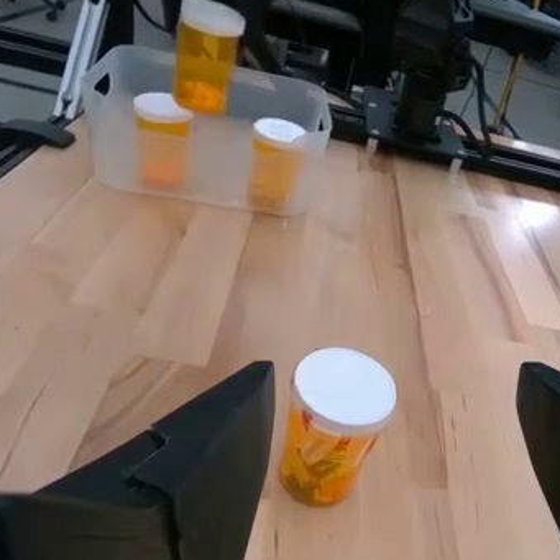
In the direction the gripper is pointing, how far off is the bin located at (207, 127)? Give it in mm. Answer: 366 mm
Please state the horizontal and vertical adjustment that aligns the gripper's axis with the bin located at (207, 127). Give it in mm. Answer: 132 mm to the left, then 28 mm up
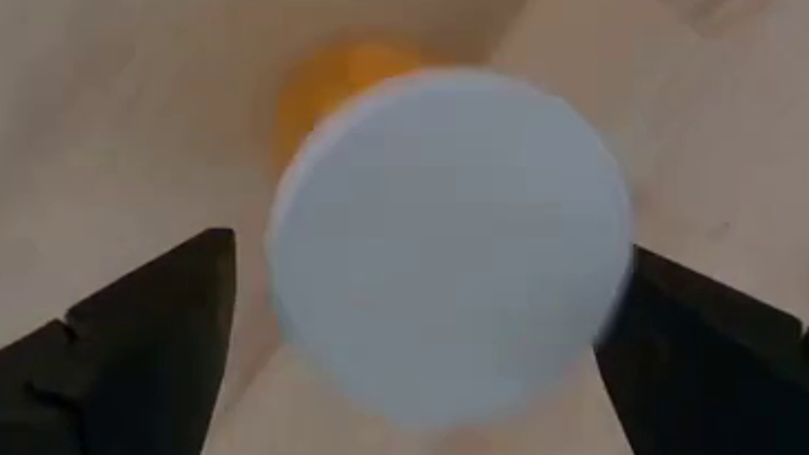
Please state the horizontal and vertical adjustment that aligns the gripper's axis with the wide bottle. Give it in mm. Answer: 1 mm to the right, then 18 mm up
